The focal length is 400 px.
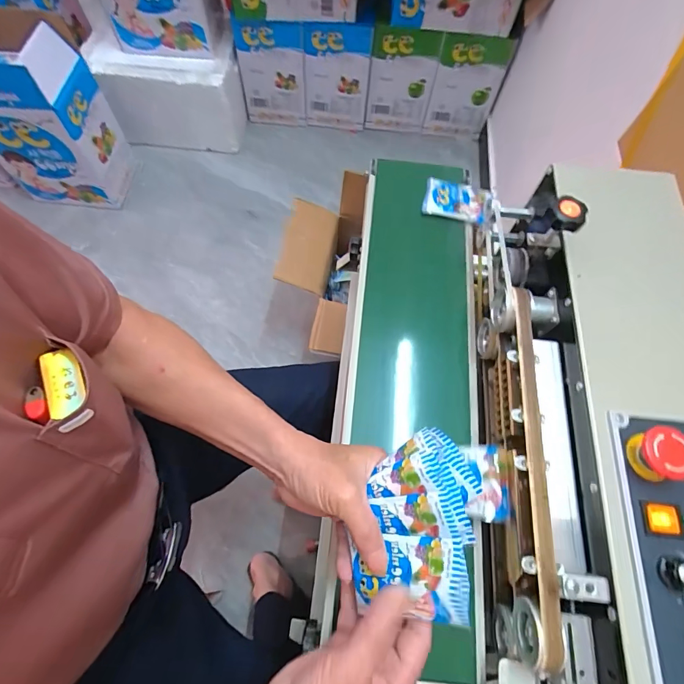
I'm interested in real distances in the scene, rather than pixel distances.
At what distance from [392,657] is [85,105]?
137.1 centimetres

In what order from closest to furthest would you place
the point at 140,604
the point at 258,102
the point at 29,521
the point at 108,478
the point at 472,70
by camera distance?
the point at 29,521
the point at 108,478
the point at 140,604
the point at 472,70
the point at 258,102

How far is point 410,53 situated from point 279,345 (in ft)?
3.219

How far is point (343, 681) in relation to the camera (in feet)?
0.870

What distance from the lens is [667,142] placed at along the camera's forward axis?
61.8 cm

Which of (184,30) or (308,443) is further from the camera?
(184,30)

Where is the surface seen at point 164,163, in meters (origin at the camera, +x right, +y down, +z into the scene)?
(-0.612, -0.614, 1.390)

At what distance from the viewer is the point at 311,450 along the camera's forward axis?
357mm

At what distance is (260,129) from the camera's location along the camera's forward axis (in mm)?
1496

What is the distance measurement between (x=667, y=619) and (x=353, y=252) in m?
0.506

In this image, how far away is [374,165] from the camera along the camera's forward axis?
0.628 m

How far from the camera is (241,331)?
1183 millimetres

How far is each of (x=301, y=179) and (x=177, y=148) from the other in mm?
469

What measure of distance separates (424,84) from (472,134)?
0.852 ft

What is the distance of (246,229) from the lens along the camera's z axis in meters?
1.319

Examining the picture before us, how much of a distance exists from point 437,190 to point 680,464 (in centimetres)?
41.9

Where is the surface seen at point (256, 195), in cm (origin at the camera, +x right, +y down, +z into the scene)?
(-28.8, -49.7, 136.3)

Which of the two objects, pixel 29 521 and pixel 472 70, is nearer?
pixel 29 521

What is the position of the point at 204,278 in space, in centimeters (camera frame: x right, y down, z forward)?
(-41.8, -19.4, 122.1)

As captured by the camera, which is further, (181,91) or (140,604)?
(181,91)

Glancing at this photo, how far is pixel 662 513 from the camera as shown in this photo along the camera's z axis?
31.6 cm

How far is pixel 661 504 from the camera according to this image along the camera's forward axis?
319 mm

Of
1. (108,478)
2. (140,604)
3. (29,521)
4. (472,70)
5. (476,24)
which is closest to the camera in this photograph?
(29,521)
